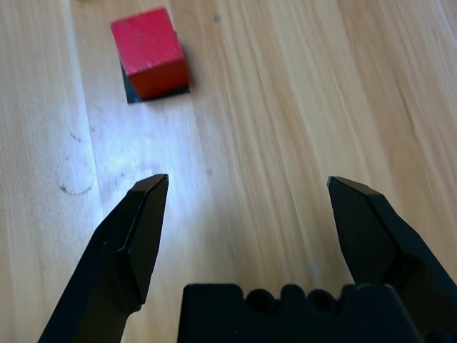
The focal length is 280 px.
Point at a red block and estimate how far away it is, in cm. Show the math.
Location: (149, 50)
Edge pixels: (122, 62), (179, 44)
Span in pixels = sqrt((179 - 122)**2 + (62 - 44)**2) = 60 px
Physical span ~ 3.9 cm
Distance from the camera = focal length * physical span / span in pixels = 280 * 3.9 / 60 = 18.2 cm
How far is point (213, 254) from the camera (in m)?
0.200
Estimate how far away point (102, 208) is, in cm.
20.2
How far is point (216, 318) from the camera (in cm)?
5.7
